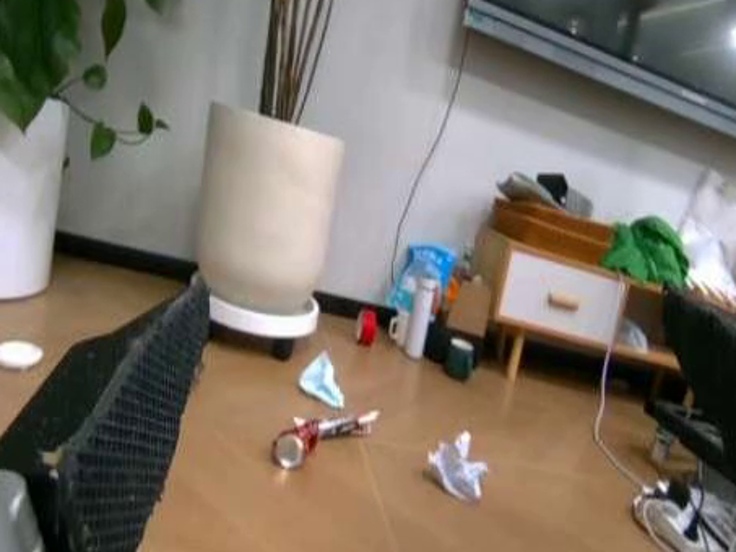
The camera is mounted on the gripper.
How much more distant than the spot at pixel (421, 354) is the spot at pixel (631, 104) (meters)? Format: JSON
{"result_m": 0.29}
Along the viewing direction, how far away is the spot at pixel (233, 370) (meters)? Format: JSON
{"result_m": 1.36}
I'd like to know which is nearer the camera: the spot at pixel (532, 59) or the spot at pixel (70, 275). Format: JSON
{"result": "spot at pixel (70, 275)"}
What is the distance between the camera and the spot at pixel (538, 260) (meters)? Format: JSON
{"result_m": 1.81}
